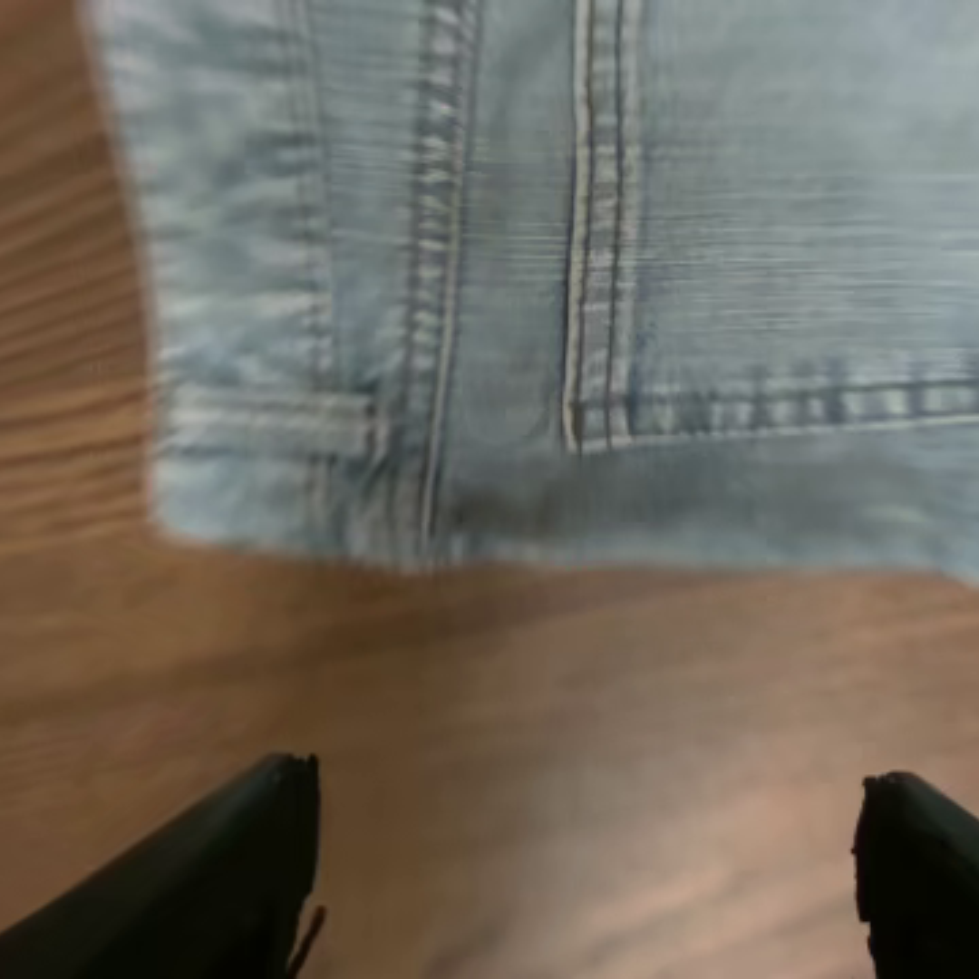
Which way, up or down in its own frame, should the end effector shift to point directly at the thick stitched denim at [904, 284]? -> up
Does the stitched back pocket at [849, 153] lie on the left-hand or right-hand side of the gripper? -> right
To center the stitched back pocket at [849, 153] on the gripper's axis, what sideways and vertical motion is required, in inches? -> right: 2.2, up: 2.1
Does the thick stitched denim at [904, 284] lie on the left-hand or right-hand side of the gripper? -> right
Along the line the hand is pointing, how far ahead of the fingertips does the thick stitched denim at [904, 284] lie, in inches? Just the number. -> 5.1
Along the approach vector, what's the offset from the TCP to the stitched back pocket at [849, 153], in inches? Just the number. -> 5.4
